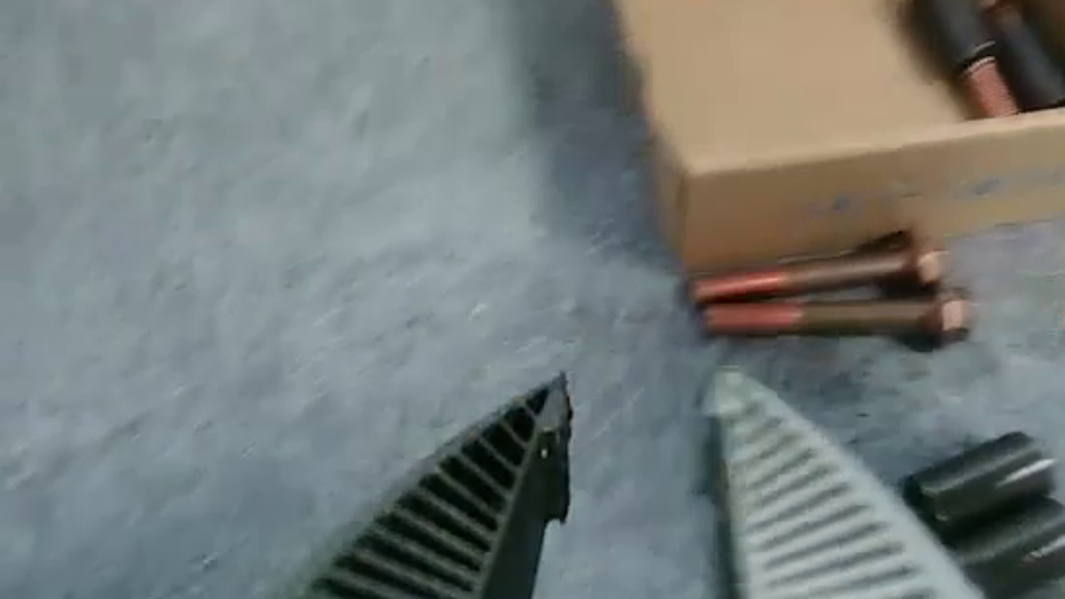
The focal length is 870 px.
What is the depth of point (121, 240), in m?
0.282
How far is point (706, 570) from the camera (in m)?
0.223
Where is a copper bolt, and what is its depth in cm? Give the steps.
Position in the image: (918, 261)
Endpoints: (705, 276), (943, 258)
Size in pixels = √((943 - 705)² + (276 - 258)²) = 239 px
Actual size ≈ 6.9 cm
Depth = focal length × actual size / size in pixels = 870 × 6.9 / 239 = 25.1 cm
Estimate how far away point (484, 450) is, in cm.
11.4
